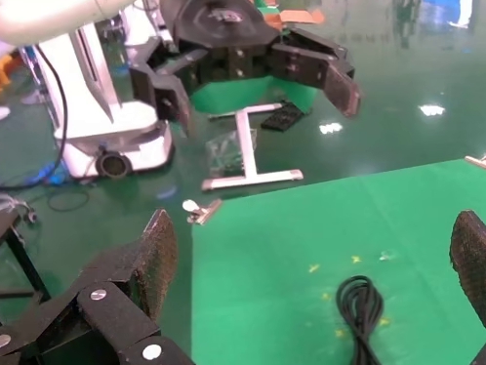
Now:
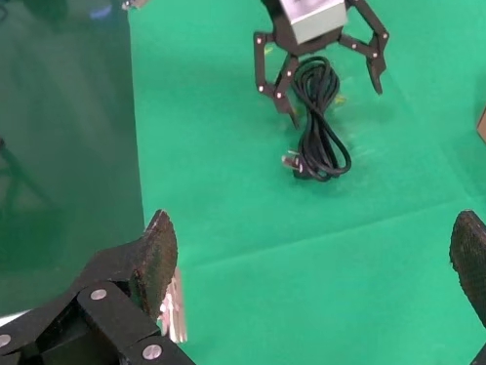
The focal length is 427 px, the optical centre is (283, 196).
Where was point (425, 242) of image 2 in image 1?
out of view
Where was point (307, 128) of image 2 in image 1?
[354, 355]
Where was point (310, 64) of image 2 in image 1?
[354, 284]
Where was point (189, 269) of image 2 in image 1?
out of view
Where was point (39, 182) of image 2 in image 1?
hidden
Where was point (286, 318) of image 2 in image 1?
out of view
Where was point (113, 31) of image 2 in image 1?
[176, 212]
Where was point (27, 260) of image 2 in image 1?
out of view
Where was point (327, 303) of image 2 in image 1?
out of view
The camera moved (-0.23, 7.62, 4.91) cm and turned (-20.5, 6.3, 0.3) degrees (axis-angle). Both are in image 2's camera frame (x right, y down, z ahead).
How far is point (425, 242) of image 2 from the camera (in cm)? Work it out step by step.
In image 1: out of view, so can't triangulate
Depth by eye ≈ 42.5 cm
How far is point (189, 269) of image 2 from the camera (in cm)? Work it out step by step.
In image 1: out of view, so can't triangulate
Depth by eye ≈ 39.9 cm
